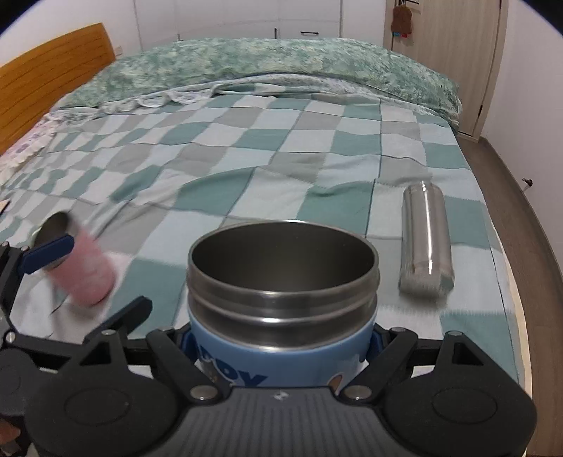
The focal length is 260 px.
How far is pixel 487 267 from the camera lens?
10.85 inches

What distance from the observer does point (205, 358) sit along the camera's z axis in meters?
0.097

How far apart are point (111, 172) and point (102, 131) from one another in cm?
37.8

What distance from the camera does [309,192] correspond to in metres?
0.401

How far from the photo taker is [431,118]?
1.888ft

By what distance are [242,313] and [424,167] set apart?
0.474 m

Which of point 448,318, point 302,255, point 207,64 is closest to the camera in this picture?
point 302,255

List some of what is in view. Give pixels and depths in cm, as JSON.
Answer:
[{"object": "checked blanket", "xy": [267, 148], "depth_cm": 49.3}, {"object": "pink cup", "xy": [84, 271], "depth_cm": 24.5}, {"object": "steel bottle", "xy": [427, 239], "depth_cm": 26.3}, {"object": "blue cup", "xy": [282, 302], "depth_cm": 7.8}]

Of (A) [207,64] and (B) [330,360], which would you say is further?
(A) [207,64]

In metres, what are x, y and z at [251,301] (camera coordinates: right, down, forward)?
(-0.010, 0.015, 0.079)

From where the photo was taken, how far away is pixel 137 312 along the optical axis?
0.453 ft

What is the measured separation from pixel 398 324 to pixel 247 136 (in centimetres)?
47.9

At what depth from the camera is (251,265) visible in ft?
0.443

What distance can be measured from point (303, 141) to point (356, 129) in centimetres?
13.7

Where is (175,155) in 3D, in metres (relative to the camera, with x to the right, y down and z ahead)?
(-0.226, -0.206, 0.493)

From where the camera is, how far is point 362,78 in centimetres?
63.8

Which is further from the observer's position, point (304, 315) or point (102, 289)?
point (102, 289)

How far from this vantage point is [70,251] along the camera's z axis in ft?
0.578
